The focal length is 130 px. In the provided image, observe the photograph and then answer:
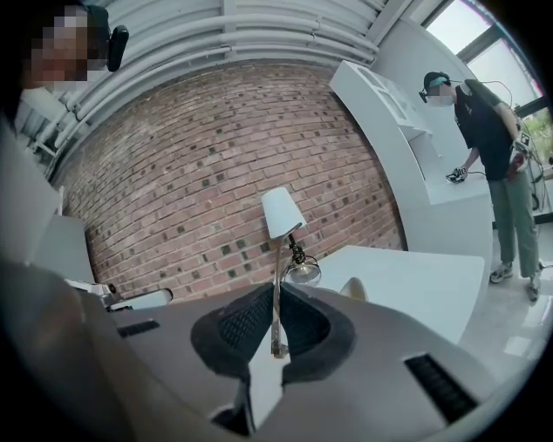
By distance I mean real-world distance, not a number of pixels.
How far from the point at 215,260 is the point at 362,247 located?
0.70 metres

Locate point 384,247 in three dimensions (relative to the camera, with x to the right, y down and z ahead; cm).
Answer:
(73.6, 18.2, 74.5)

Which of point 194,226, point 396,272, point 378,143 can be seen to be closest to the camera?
point 396,272

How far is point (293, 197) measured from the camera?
0.67 metres

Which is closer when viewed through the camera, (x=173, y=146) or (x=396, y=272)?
(x=396, y=272)

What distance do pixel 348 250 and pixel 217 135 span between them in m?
0.94

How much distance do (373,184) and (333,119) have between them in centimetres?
55.8

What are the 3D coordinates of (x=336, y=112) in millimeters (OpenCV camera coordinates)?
(458, -831, 786)

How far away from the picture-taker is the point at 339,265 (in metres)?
0.50

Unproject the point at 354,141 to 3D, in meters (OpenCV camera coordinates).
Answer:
(0.564, -0.574, 0.782)

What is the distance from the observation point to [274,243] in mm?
637

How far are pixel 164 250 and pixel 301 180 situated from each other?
807mm

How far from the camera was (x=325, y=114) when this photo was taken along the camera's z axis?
30.18 inches

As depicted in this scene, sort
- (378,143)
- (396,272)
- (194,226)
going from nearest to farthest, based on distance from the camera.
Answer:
(396,272), (194,226), (378,143)

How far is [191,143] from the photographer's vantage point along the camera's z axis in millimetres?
607

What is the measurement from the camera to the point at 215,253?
59.0 cm

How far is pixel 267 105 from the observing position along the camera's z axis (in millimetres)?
701

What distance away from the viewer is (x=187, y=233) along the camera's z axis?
575mm

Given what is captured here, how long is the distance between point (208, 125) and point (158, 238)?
69.1 cm

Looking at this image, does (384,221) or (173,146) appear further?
(384,221)

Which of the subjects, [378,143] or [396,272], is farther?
[378,143]

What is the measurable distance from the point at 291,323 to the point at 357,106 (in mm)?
1190

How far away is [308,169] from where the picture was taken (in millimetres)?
700
